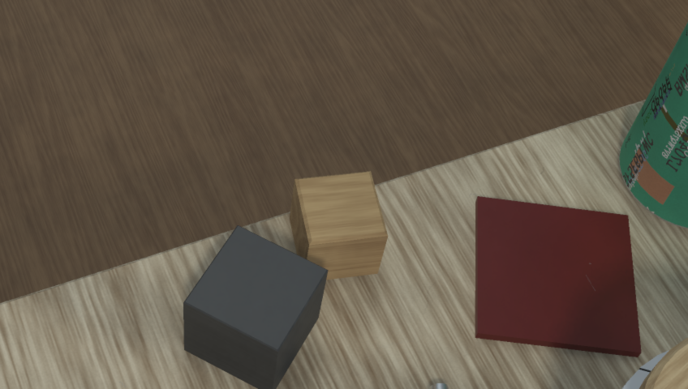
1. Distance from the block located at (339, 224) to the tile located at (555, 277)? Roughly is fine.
103 mm
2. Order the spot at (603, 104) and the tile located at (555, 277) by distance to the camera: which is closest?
the tile located at (555, 277)
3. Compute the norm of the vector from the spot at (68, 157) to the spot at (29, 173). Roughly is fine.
58 mm
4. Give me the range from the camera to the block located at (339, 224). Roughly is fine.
443 mm
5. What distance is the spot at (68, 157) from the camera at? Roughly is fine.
1537 mm
